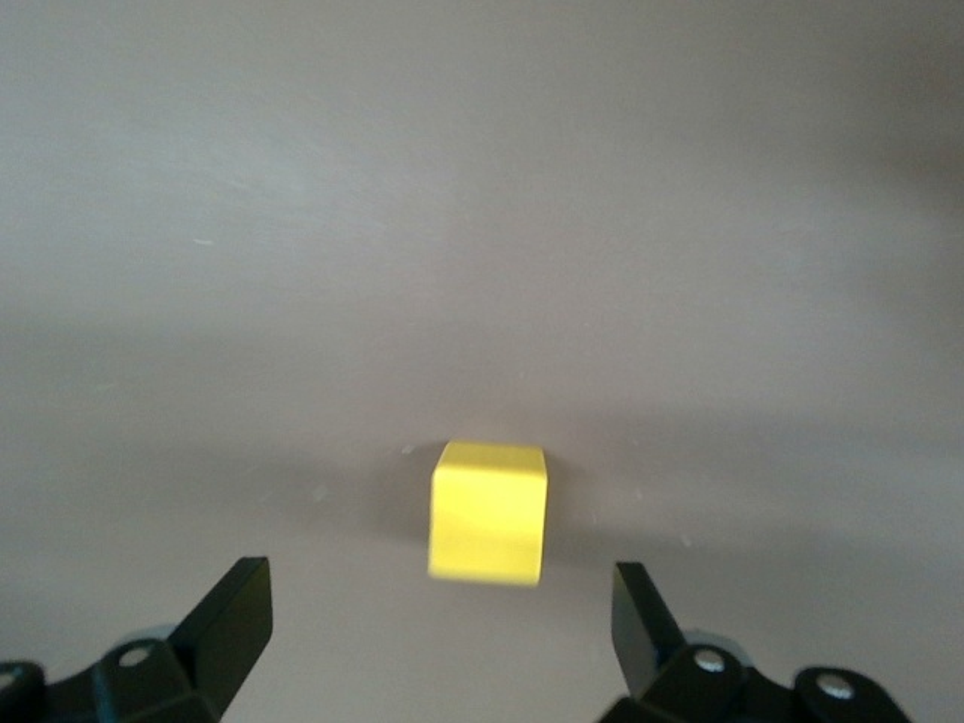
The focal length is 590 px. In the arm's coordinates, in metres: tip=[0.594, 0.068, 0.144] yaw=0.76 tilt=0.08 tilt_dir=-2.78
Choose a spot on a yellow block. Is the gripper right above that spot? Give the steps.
Yellow block: at (490, 488)
Going straight down, the gripper lands at: (474, 485)
Error right in the picture ≈ 0.006 m
Error up in the picture ≈ -0.001 m
Picture right, in the arm's axes = (cos(yaw), sin(yaw)) = (cos(0.76), sin(0.76)) = (0.725, 0.689)
Picture up, in the arm's axes = (-sin(yaw), cos(yaw)) = (-0.689, 0.725)
Move = error right · picture right + error up · picture up = 0.006 · (0.725, 0.689) + (-0.001) · (-0.689, 0.725) = (0.005, 0.003) m
New position = tip + move = (0.594, 0.068) + (0.005, 0.003) = (0.599, 0.071) m
Distance to move = √(0.005² + 0.003²) = 0.006 m
Lined up (within 0.02 m)? 0.006 < 0.02, so yes
